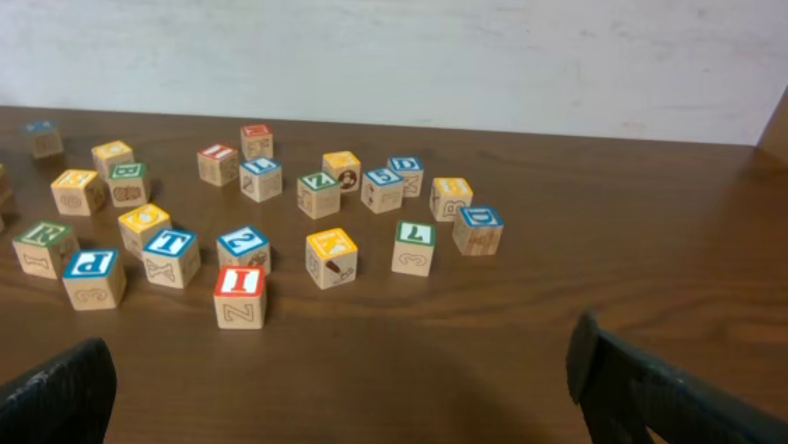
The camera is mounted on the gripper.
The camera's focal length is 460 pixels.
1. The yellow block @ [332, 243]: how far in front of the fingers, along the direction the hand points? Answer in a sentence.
Projected onto the approach axis, the distance from the fingertips to the yellow block @ [332, 243] comes to 225 millimeters.
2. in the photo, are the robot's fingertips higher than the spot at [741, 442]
Yes.
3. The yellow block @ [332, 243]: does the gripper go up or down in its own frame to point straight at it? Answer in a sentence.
In the gripper's own frame, the vertical direction toward the yellow block @ [332, 243] is down.
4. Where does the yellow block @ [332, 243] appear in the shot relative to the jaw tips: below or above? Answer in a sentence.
The yellow block @ [332, 243] appears above the jaw tips in the shot.
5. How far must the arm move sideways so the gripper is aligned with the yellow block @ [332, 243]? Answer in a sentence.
The side-to-side move that centers the gripper on the yellow block @ [332, 243] is 4 millimeters to the left.
